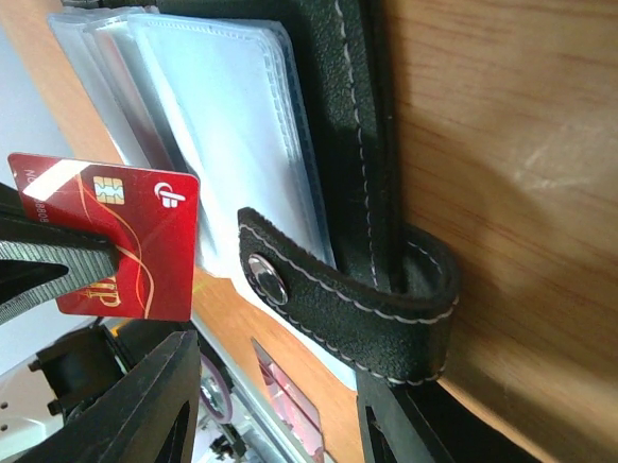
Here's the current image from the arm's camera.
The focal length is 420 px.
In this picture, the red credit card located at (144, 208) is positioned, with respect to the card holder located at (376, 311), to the left.
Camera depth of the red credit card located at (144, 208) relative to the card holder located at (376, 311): farther.
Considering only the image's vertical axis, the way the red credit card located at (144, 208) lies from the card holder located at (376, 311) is up.
